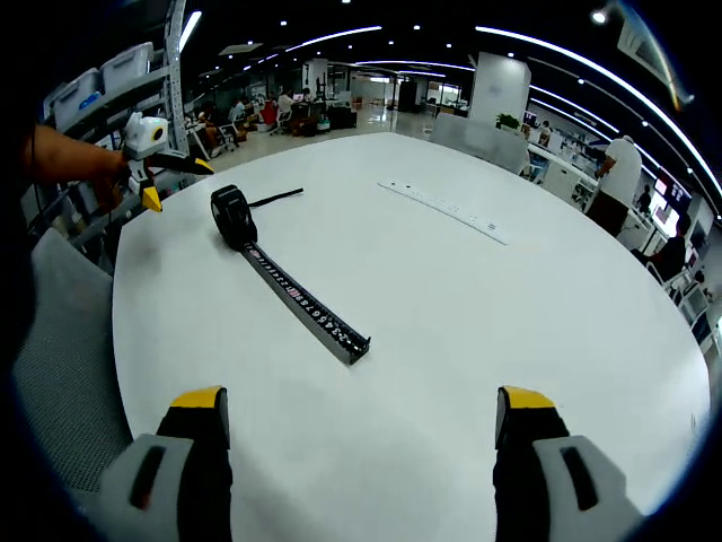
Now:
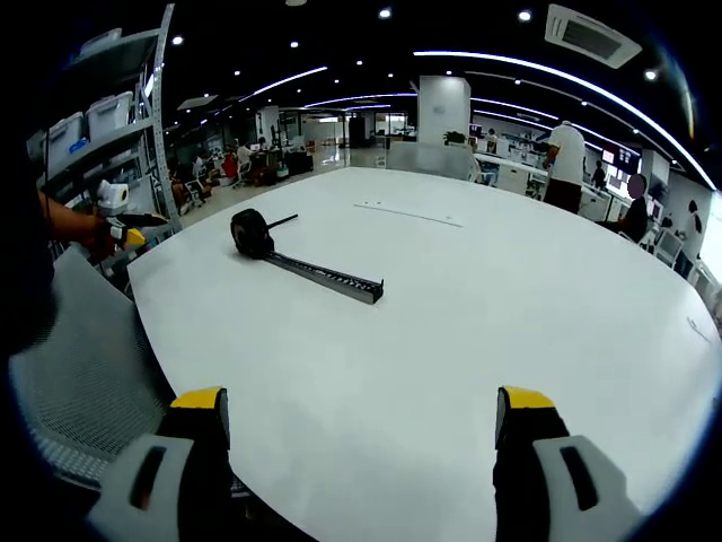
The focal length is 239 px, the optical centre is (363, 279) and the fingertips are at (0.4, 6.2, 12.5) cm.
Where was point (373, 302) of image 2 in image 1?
[353, 359]
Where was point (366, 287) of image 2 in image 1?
[346, 338]
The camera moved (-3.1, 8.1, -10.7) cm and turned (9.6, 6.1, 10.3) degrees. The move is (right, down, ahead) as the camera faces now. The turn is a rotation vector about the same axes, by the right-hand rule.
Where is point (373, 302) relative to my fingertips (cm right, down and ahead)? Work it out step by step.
Match in image 1: (353, 359)
Lens distortion: small
Without the rotation = (353, 359) rotated by (-9.6, -6.1, -10.3) degrees = (345, 410)
Shift in y = 410 - 302 = 108 px
Pixels from centre = 410 - 279 = 131 px
Depth = (focal length * move down - pixels from centre * move ahead) / shift = (239 * 8.1 - 131 * (-10.7)) / 108 = (1935.9 - (-1401.7)) / 108 = 3337.6 / 108 = 30.9 cm
Right of the camera = (x - centre x) * depth / focal length = (373 - 363) * 30.9 / 239 = 1.3 cm
Down from the camera = (y - centre y) * depth / focal length = (302 - 279) * 30.9 / 239 = 3.0 cm
From the fingertips = (right, down, depth) - fingertips = (1.3, 3.0, 30.9) - (0.4, 6.2, 12.5) = (0.9, -3.2, 18.4) cm
If I closed now, would that point be between the fingertips? no
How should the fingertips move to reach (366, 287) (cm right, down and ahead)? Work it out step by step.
Match in image 1: (346, 338)
Lens distortion: small
Without the rotation = (346, 338) rotated by (-9.6, -6.1, -10.3) degrees = (334, 388)
Shift in y = 388 - 287 = 101 px
Pixels from centre = 388 - 279 = 109 px
Depth = (focal length * move down - pixels from centre * move ahead) / shift = (239 * 8.1 - 109 * (-10.7)) / 101 = (1935.9 - (-1166.3)) / 101 = 3102.2 / 101 = 30.7 cm
Right of the camera = (x - centre x) * depth / focal length = (366 - 363) * 30.7 / 239 = 0.4 cm
Down from the camera = (y - centre y) * depth / focal length = (287 - 279) * 30.7 / 239 = 1.0 cm
From the fingertips = (right, down, depth) - fingertips = (0.4, 1.0, 30.7) - (0.4, 6.2, 12.5) = (0.0, -5.2, 18.2) cm
If I closed now, would that point be between the fingertips? no
